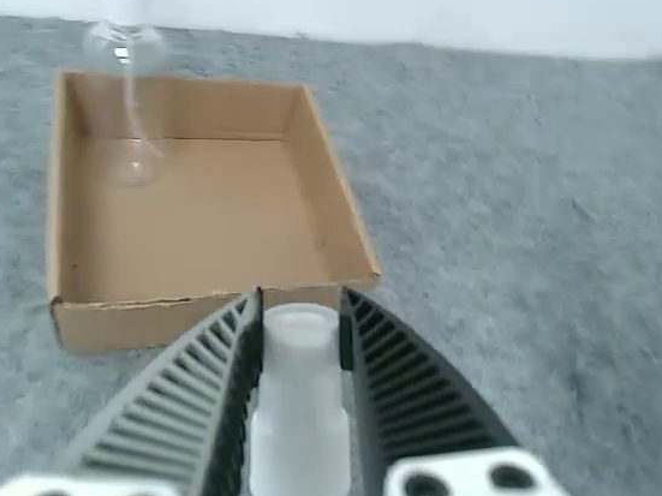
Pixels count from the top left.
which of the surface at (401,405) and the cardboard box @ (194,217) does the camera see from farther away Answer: The cardboard box @ (194,217) is further away.
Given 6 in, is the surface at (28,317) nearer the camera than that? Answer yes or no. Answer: no
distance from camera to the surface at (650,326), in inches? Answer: Approximately 15.5 in.
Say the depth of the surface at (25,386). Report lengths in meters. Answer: 0.263 m or so.
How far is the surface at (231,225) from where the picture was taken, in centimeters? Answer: Somewhere near 35.6 cm.
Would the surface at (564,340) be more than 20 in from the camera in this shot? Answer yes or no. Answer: no
